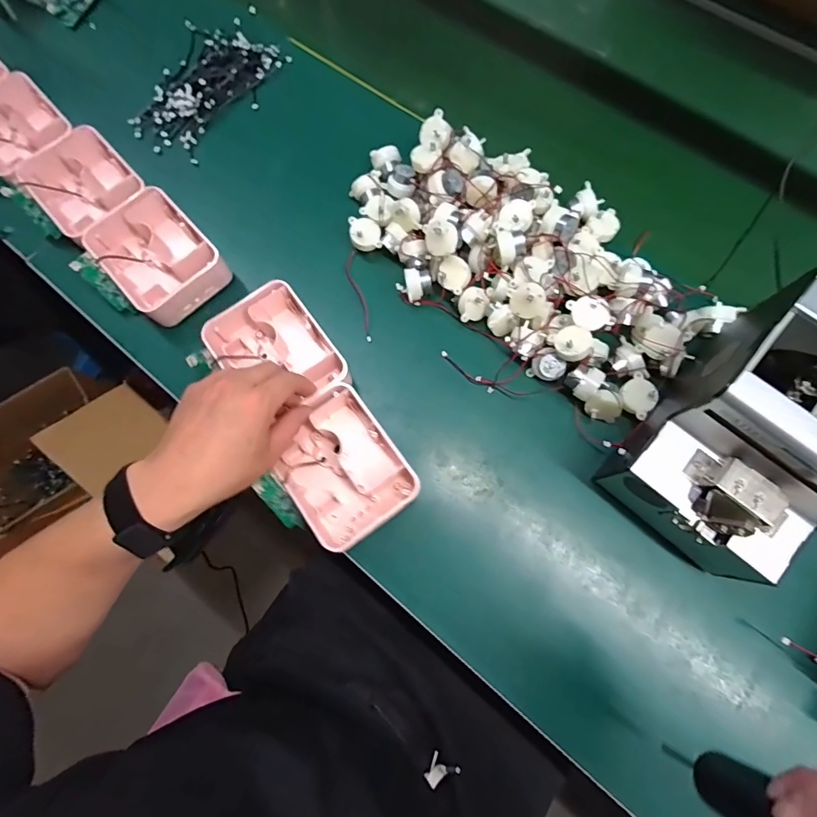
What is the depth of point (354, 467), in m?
0.382
